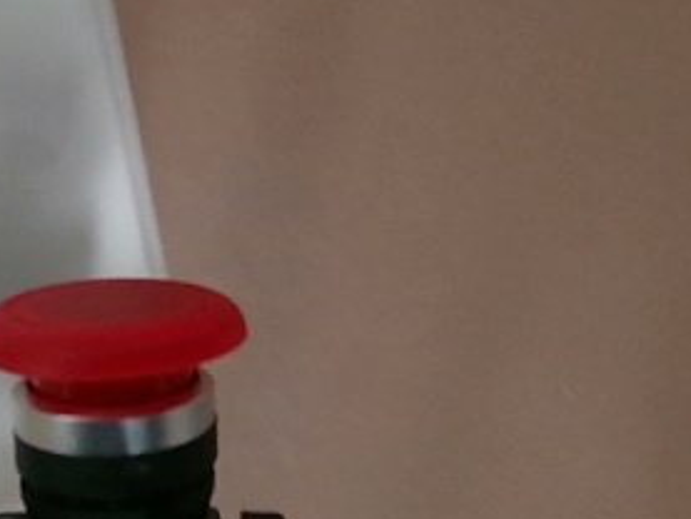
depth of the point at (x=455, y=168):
30.2 centimeters.
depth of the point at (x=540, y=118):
30.7 centimeters.
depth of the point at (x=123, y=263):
24.7 centimeters.
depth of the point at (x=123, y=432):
13.4 centimeters.
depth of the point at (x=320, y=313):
30.0 centimeters.
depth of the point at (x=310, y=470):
31.4 centimeters.
